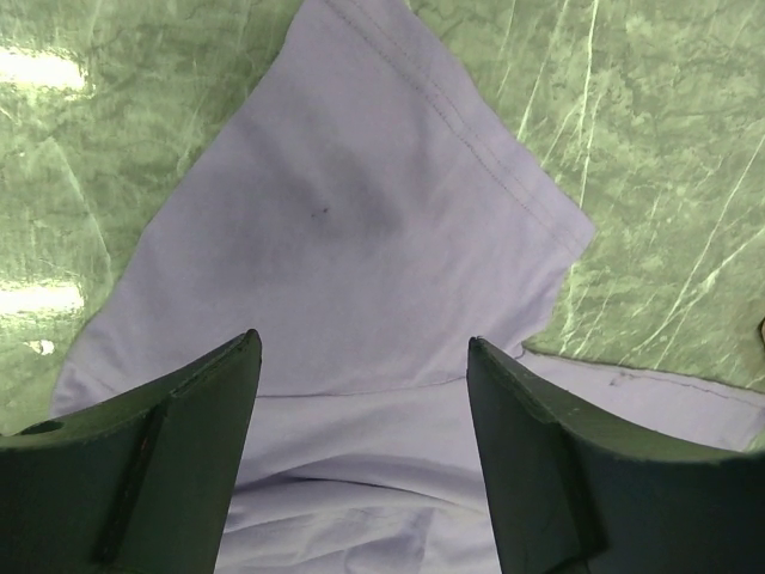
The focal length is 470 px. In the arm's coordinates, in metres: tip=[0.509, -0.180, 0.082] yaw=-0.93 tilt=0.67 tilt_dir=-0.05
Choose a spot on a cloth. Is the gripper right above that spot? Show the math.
Cloth: at (365, 220)
Going straight down, the gripper lands at: (300, 280)
Gap right in the image ≈ 0.030 m
Gap up in the image ≈ 0.024 m
Image right, in the arm's axes = (cos(yaw), sin(yaw)) = (cos(-0.93), sin(-0.93)) = (0.598, -0.802)
Image up, in the arm's axes = (-sin(yaw), cos(yaw)) = (0.802, 0.598)
Move = gap right × image right + gap up × image up = 0.030 × (0.598, -0.802) + 0.024 × (0.802, 0.598) = (0.037, -0.010) m
Goal = tip + move = (0.509, -0.180) + (0.037, -0.010) = (0.546, -0.190) m
Length of the move = √(0.037² + (-0.010)²) = 0.038 m
Lined up (within 0.02 m)? 0.038 ≥ 0.02, so no
